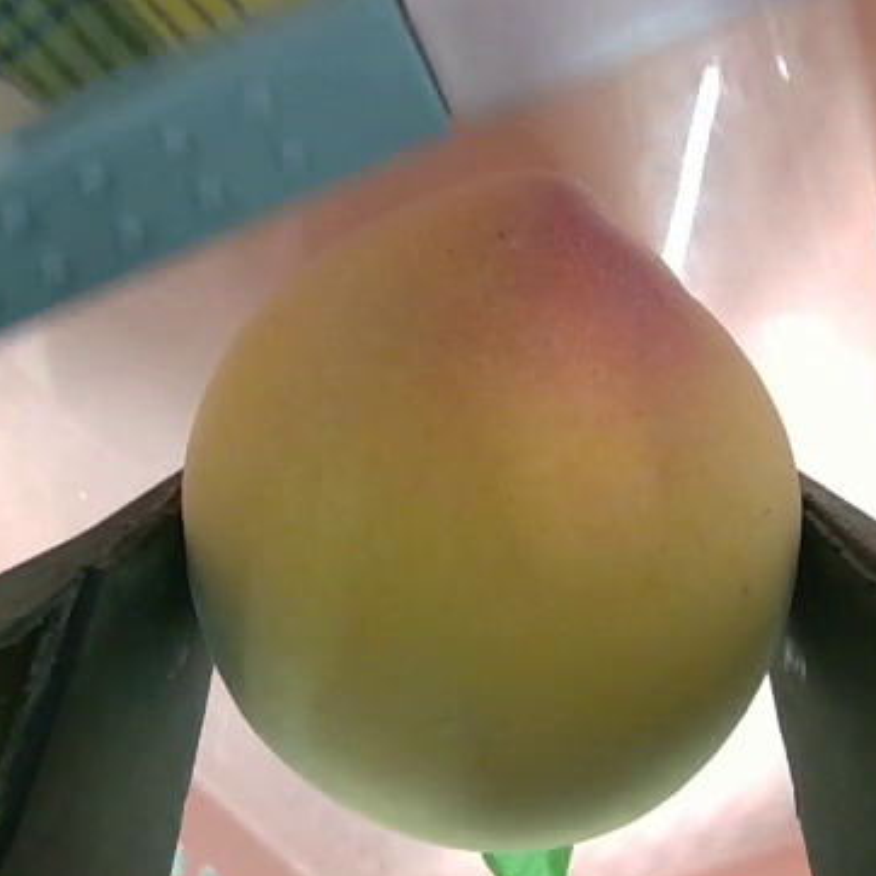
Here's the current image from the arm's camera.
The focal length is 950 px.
> width of the orange-yellow toy fruit at (x=490, y=499) (m)? Roughly is fine.
0.07 m.
